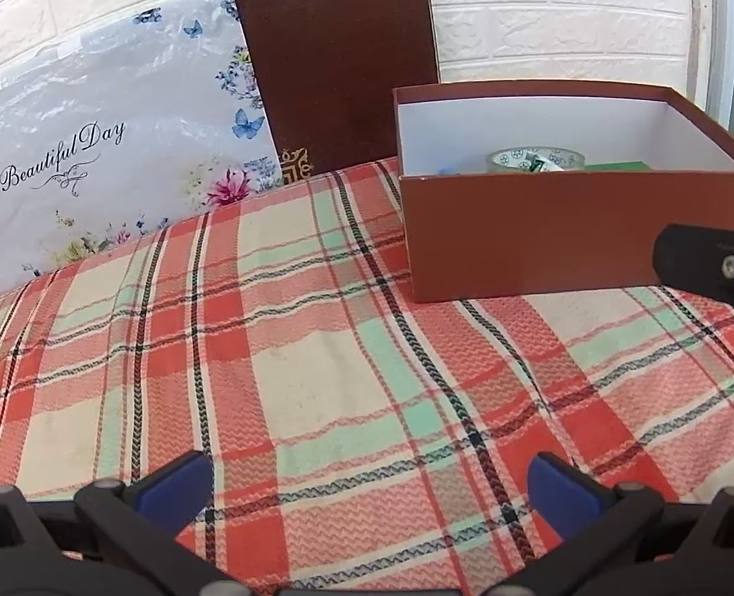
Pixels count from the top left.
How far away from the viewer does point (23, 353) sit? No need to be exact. 15 inches.
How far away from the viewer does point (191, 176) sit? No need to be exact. 20 inches.
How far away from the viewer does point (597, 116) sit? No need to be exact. 16 inches.
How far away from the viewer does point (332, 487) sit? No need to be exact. 10 inches.
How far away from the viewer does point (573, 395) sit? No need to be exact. 11 inches.
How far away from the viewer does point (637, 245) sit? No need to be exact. 12 inches.
